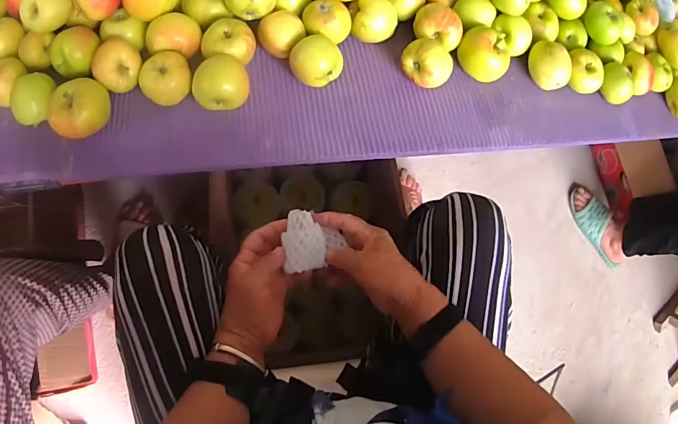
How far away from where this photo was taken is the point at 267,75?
507 millimetres

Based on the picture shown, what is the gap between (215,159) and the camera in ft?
1.569

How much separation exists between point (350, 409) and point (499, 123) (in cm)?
39.1

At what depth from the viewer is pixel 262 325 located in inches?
16.11

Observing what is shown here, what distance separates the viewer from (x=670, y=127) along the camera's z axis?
617 millimetres

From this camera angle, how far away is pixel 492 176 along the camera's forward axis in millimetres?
1038

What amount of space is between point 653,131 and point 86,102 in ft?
2.747

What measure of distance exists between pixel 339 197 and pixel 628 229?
73.4 cm

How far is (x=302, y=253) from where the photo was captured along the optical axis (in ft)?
1.442

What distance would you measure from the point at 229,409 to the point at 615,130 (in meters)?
0.651

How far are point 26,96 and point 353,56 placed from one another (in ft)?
1.324

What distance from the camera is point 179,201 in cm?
85.2

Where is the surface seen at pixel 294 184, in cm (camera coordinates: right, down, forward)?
(-8.3, -5.0, 82.2)

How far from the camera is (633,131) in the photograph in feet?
1.962

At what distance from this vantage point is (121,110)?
0.469 meters

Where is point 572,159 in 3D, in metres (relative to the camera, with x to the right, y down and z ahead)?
(0.660, -0.135, 1.112)

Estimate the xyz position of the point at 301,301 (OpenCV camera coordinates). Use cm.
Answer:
(-6.6, 16.6, 81.0)

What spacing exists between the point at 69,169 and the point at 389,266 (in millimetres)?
371
